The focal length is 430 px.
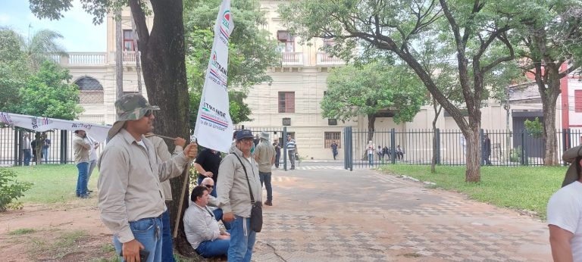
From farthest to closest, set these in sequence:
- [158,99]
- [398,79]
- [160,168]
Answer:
[398,79]
[158,99]
[160,168]

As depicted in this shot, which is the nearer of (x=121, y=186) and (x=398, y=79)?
(x=121, y=186)

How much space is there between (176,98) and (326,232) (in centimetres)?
321

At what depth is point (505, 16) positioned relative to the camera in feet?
39.3

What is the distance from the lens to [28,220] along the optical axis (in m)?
7.13

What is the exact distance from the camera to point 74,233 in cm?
607

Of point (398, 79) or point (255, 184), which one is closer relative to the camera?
point (255, 184)

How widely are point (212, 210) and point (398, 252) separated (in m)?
2.57

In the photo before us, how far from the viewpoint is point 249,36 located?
23219 mm

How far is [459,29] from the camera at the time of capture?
12.7m

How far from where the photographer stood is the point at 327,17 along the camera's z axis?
13406 millimetres

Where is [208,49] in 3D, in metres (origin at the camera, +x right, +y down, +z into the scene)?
(-2.96, -2.91, 15.36)

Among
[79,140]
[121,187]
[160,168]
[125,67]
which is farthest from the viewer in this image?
[125,67]

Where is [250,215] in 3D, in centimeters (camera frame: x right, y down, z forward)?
(-38, 79, 404)

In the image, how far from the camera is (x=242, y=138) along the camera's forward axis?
4.17 m

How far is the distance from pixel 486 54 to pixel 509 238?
48.8 feet

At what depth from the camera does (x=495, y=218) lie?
7.91 m

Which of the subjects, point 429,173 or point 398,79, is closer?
point 429,173

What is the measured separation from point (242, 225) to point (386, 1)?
10514 millimetres

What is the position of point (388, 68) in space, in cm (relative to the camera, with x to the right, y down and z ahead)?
(464, -298, 2048)

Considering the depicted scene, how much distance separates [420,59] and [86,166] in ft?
43.6

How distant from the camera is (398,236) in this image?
6484 millimetres

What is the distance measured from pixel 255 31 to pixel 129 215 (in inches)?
849
